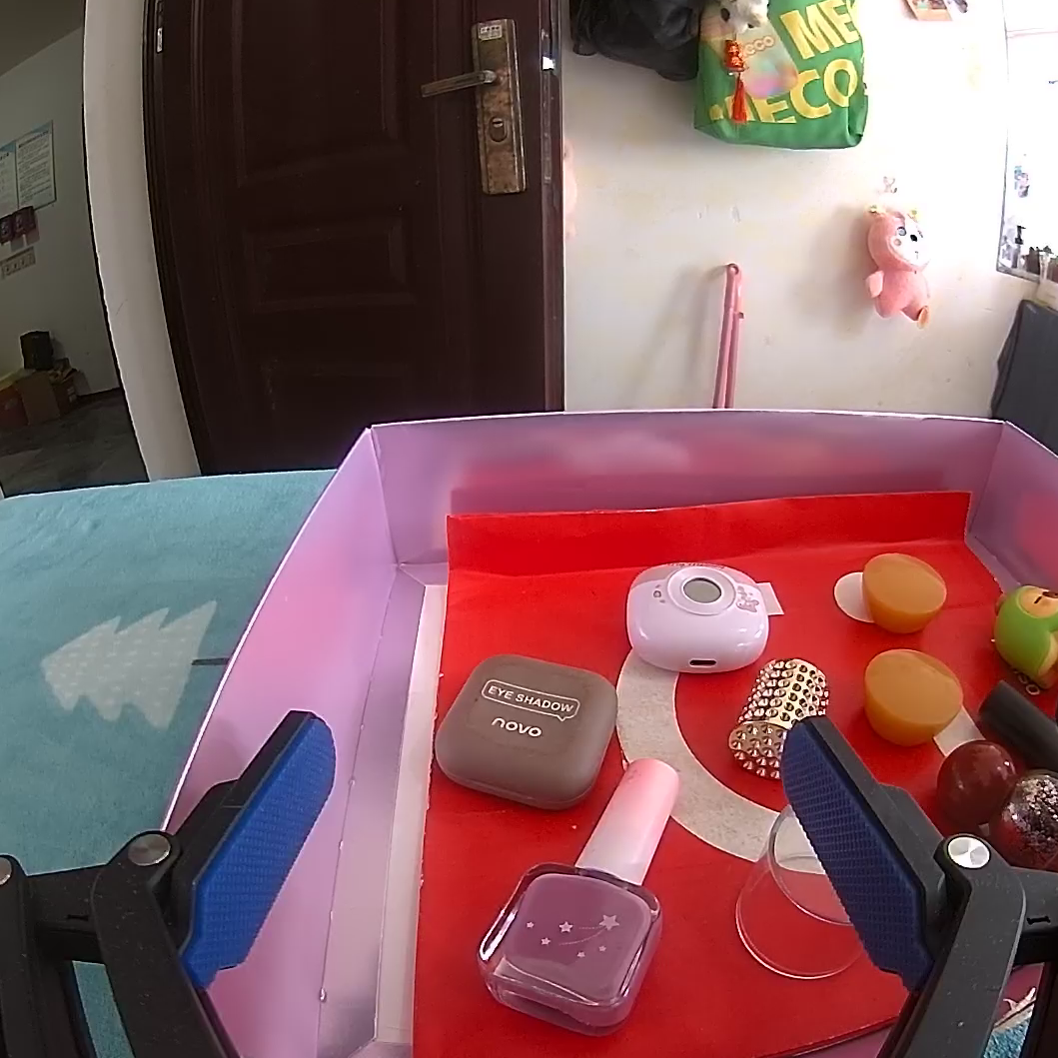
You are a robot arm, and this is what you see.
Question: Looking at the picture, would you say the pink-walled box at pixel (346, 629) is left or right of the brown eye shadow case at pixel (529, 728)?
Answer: left

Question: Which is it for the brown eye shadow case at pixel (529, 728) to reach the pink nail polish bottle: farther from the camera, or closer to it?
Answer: closer

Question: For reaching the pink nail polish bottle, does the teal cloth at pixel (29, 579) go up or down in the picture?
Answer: down

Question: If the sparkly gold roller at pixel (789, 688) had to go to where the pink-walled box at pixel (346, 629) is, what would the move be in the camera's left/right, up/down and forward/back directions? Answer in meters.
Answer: 0.140 meters to the left, 0.015 meters up, 0.023 meters forward

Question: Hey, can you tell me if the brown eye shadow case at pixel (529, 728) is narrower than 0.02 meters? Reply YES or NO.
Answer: NO

